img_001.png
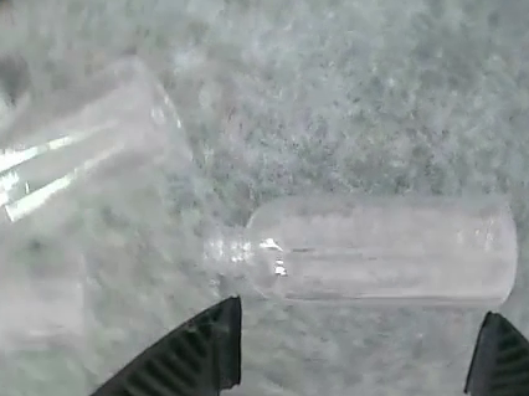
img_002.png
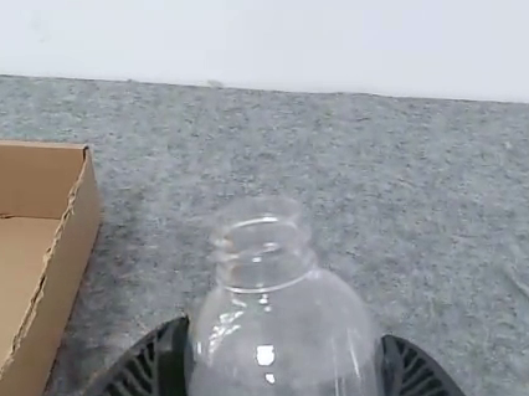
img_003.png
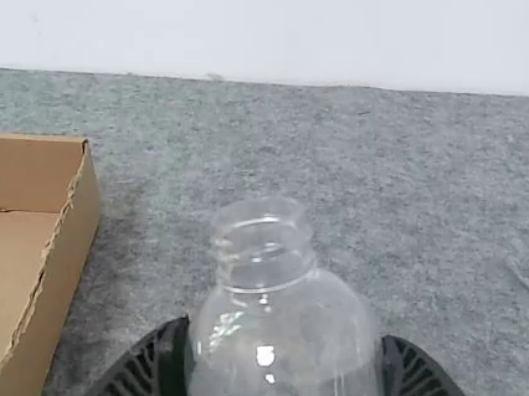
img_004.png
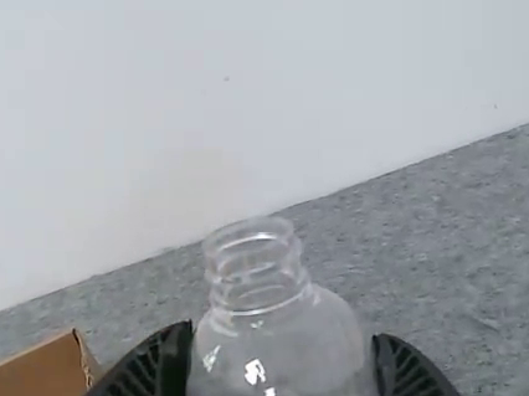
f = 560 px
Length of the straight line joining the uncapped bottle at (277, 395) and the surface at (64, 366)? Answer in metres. 0.282 meters.
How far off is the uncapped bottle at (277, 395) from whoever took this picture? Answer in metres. 0.109 meters.
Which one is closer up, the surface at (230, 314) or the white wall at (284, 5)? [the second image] The surface at (230, 314).
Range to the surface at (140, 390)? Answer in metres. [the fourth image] 0.102 meters.
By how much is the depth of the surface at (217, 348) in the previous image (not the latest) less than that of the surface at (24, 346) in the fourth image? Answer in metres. 0.322 meters.
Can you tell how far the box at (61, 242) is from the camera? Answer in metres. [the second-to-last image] 0.265 meters.
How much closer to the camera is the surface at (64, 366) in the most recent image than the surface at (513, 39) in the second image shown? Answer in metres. 0.089 meters.
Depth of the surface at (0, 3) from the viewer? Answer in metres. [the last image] 0.394 meters.
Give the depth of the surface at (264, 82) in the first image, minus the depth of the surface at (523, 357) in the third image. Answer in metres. -0.054 meters.
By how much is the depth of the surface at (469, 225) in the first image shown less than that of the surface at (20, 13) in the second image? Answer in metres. 0.218 meters.
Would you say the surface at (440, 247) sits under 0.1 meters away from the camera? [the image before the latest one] No.
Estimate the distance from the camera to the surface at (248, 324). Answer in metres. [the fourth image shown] 0.115 meters.
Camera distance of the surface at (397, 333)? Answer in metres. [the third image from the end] 0.285 meters.
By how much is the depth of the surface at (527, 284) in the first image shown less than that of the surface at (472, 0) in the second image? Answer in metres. 0.191 meters.
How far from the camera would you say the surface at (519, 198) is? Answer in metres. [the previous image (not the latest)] 0.368 meters.
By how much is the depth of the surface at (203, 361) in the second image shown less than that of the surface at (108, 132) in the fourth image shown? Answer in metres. 0.326 meters.
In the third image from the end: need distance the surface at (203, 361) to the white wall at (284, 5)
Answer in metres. 0.365 meters.
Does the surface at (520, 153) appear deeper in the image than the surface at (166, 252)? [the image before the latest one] Yes.
